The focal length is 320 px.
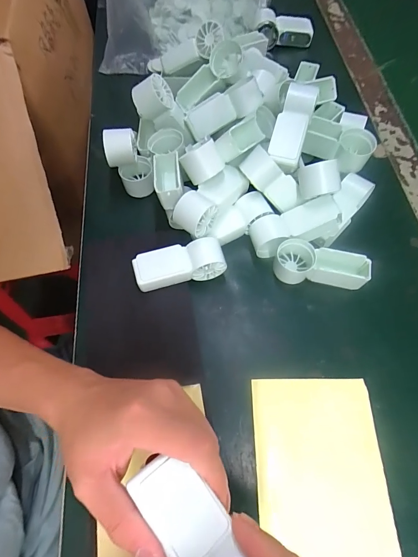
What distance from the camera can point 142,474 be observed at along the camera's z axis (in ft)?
0.60

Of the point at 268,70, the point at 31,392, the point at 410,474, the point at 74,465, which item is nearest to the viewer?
the point at 74,465

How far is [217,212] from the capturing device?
0.33m

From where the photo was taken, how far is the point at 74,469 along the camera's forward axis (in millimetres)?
193

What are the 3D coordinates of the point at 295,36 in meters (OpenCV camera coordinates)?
(0.142, -0.397, 0.519)

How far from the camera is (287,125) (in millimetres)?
334

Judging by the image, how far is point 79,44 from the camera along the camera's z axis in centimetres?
43.0

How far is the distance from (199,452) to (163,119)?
361 mm

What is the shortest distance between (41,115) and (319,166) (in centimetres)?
31.9

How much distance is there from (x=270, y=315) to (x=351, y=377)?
0.10m

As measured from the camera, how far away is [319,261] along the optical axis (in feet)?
1.11

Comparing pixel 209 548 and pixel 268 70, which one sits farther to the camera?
pixel 268 70

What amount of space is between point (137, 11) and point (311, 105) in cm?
27.9

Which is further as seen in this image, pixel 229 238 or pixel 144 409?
pixel 229 238

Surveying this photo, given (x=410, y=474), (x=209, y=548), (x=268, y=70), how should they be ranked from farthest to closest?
1. (x=268, y=70)
2. (x=410, y=474)
3. (x=209, y=548)

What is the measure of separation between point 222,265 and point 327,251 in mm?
110

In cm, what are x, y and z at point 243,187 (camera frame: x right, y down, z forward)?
(3.8, -10.0, 34.8)

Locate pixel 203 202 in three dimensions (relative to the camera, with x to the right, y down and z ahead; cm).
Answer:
(-0.6, -7.7, 32.1)

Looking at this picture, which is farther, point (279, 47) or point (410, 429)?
point (279, 47)

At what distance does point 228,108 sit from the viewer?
37.2cm

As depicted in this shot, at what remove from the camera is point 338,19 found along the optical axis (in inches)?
22.59

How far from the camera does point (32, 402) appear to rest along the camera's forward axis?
0.24m

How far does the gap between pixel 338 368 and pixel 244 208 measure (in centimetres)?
19.3
